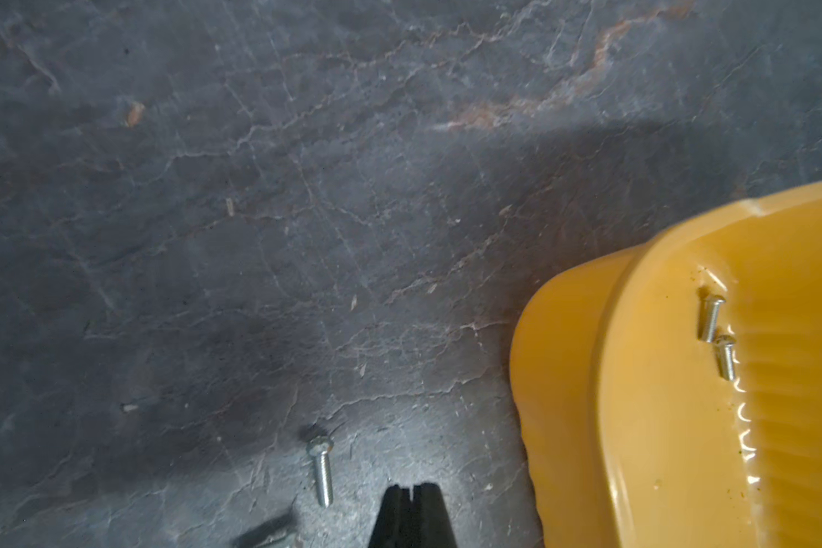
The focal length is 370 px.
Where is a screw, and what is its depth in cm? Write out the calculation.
Pixel: (319, 448)
Edge pixels: (319, 502), (320, 437)
Size in the image = sqrt((320 - 319)**2 + (502 - 437)**2) = 65 px
Physical size ~ 2.3 cm
Distance = focal length * physical size / size in the image = 370 * 2.3 / 65 = 13.1 cm
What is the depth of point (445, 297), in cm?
15.9
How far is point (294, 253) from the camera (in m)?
0.14
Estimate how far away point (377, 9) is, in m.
0.15
